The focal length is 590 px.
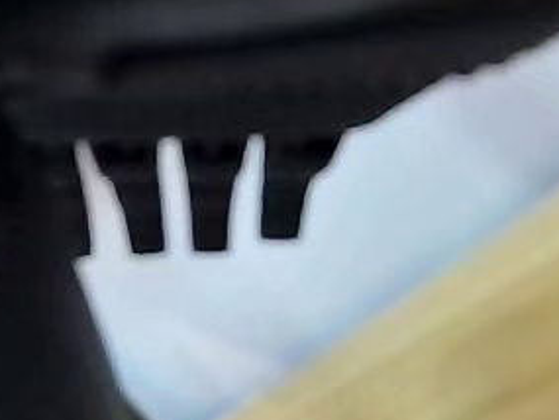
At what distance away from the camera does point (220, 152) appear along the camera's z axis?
114mm

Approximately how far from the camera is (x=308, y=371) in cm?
35.9

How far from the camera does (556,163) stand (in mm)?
323

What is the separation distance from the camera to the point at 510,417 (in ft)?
0.955

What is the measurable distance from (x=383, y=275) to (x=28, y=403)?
322 mm

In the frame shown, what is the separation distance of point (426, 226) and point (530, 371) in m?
0.096

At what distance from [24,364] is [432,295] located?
277mm

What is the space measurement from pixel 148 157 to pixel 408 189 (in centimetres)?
26.4

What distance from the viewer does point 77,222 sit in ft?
0.335

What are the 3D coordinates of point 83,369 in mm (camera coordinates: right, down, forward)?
(-24, 20, 70)

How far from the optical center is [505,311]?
30.2 cm

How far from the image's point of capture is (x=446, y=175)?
0.344 m

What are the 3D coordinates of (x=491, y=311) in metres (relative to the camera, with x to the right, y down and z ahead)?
(0.104, 0.051, 0.304)

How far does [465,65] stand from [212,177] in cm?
6.8

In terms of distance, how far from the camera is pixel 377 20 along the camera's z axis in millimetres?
54

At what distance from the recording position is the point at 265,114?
0.068 metres

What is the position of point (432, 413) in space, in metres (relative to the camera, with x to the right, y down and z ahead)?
(0.082, 0.111, 0.326)
